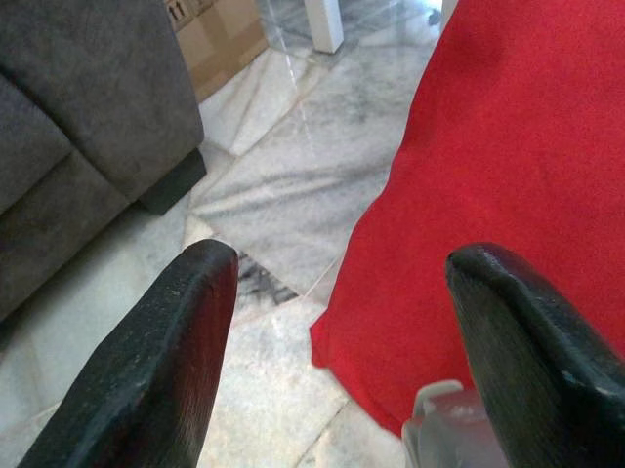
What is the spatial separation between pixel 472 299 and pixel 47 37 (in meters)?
0.54

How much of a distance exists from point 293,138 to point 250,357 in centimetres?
41.0

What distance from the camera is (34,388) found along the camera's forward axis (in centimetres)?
60.1

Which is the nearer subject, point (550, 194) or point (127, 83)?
point (550, 194)

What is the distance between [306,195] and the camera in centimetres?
68.3

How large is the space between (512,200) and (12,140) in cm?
51.7

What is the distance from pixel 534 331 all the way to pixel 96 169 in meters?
0.62

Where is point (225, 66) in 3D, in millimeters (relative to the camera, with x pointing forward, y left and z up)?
(862, 201, 368)

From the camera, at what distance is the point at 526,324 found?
0.07 m

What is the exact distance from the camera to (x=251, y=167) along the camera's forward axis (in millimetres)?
742

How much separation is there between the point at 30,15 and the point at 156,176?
0.885ft

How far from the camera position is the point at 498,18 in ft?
0.80

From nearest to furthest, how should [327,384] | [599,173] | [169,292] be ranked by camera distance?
[169,292] < [599,173] < [327,384]

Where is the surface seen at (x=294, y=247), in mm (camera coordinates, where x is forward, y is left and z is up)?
(637, 36, -21)

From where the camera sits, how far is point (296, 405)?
1.697 feet

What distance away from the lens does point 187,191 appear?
739mm

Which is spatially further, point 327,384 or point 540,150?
point 327,384

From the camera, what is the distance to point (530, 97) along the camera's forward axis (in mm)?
240

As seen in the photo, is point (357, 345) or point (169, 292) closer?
point (169, 292)

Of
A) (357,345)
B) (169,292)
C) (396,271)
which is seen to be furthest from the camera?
(357,345)

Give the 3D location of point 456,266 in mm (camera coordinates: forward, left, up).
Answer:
(97, -34, -8)

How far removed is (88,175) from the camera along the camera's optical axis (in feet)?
1.83

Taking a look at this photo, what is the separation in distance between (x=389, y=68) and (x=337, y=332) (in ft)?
1.88
